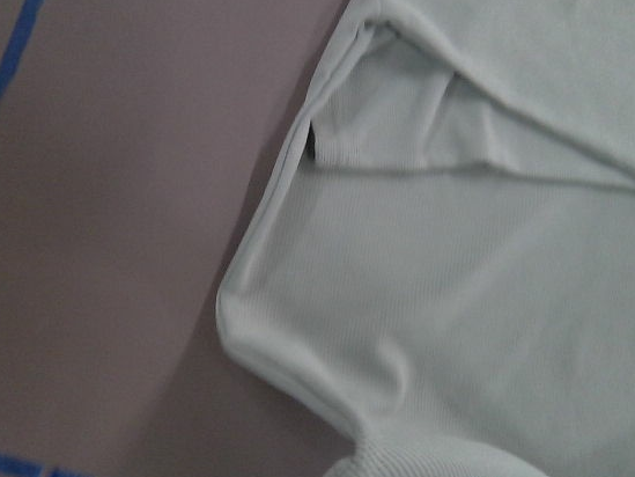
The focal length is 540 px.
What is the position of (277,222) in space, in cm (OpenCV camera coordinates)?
(-2.6, -1.0, 34.3)

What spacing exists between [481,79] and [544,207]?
0.100 m

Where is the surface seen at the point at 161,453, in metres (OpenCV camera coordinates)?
(-0.090, 0.124, 0.308)

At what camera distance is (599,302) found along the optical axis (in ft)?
1.241

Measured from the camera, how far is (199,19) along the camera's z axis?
354mm

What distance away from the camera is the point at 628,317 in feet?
1.249

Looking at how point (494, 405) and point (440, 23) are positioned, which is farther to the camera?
point (440, 23)

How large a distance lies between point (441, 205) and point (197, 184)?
0.162 meters

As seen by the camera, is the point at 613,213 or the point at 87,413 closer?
the point at 87,413

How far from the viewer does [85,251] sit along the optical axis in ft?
1.035

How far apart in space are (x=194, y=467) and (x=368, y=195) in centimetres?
19.8

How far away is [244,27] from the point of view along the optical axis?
1.178ft

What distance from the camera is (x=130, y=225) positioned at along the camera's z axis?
0.323m

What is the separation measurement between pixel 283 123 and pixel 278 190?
4.8 cm

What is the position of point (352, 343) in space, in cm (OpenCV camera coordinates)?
(2.2, 6.6, 33.9)

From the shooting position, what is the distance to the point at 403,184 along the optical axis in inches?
14.29

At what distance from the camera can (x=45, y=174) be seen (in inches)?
12.52

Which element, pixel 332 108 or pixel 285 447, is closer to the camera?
pixel 285 447

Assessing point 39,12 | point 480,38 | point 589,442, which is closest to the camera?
point 39,12

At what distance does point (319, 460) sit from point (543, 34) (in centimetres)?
33.6

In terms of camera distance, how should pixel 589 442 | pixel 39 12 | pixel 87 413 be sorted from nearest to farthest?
pixel 87 413, pixel 39 12, pixel 589 442

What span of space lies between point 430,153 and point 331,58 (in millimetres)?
94

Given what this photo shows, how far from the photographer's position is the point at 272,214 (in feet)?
1.110
